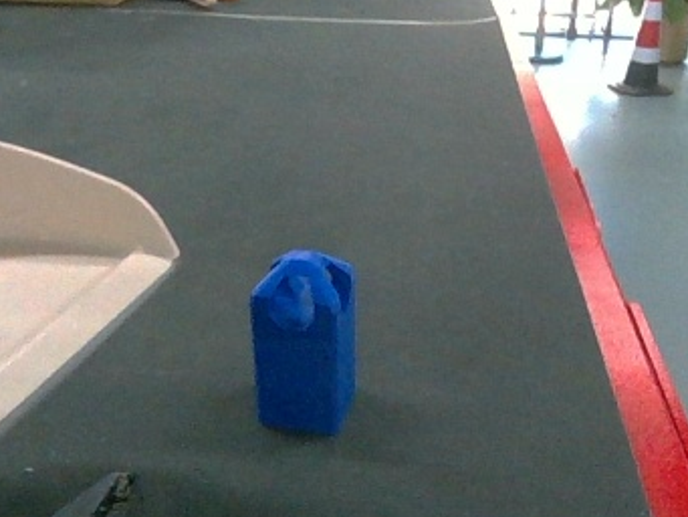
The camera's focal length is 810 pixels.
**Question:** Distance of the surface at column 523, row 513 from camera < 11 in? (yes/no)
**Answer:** No

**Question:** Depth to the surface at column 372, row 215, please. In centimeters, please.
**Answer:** About 70.2 cm

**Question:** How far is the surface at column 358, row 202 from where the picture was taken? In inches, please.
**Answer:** About 28.6 in

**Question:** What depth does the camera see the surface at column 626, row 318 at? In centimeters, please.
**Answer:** About 54.4 cm

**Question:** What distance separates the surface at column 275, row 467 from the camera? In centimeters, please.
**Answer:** About 40.4 cm

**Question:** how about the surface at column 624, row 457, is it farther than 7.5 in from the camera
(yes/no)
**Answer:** Yes

